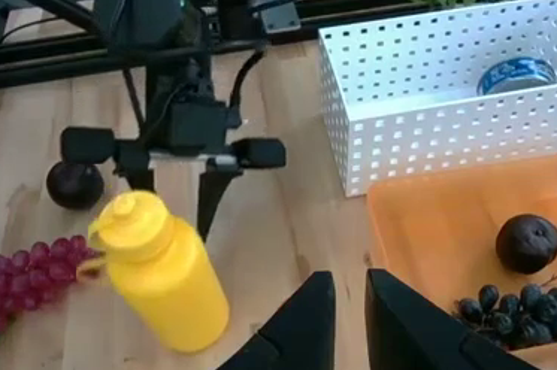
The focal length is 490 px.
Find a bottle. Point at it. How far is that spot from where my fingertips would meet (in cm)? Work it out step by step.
Where the fingertips would meet: at (359, 297), depth ≈ 10.9 cm
Bottle: at (160, 272), depth ≈ 34.3 cm
Ahead = object depth − fingertip depth = 34.3 − 10.9 = 23.4 cm
Right of the fingertips ≈ -11.8 cm
Down from the fingertips ≈ 2.2 cm
Distance = √(ahead² + right² + down²) = √(23.4² + (-11.8)² + 2.2²) = 26.3 cm
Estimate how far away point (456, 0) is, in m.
0.60
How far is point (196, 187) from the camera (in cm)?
56.1
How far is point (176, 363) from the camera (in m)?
0.45
